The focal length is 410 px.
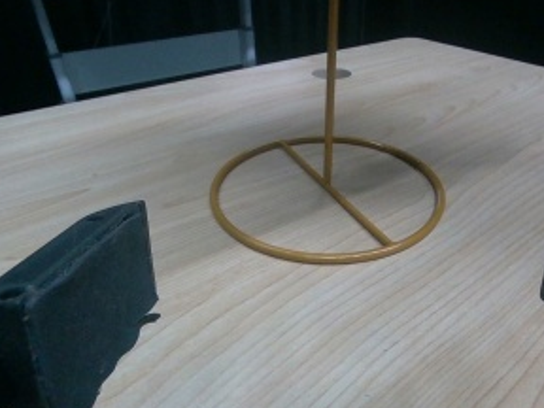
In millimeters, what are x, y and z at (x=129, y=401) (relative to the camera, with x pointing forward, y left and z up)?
(165, 55, -77)

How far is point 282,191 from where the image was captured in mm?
288

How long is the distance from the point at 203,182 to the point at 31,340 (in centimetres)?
24.9

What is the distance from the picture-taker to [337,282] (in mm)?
211

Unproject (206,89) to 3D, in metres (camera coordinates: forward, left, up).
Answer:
(0.480, 0.073, 0.131)

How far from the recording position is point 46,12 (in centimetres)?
142.0

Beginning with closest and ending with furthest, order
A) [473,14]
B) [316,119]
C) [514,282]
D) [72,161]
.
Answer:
[514,282] → [72,161] → [316,119] → [473,14]

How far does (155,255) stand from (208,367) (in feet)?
0.275

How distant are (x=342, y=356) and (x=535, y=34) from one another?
52.23 inches

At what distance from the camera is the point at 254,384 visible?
166 millimetres

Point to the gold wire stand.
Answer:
(329, 199)

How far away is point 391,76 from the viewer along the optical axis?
1.648 feet

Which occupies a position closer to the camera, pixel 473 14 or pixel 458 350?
pixel 458 350

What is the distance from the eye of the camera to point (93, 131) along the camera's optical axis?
39.1cm

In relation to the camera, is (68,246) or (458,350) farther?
(458,350)

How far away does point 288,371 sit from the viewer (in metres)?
0.171

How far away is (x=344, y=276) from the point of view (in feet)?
0.704

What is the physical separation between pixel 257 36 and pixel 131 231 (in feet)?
7.912
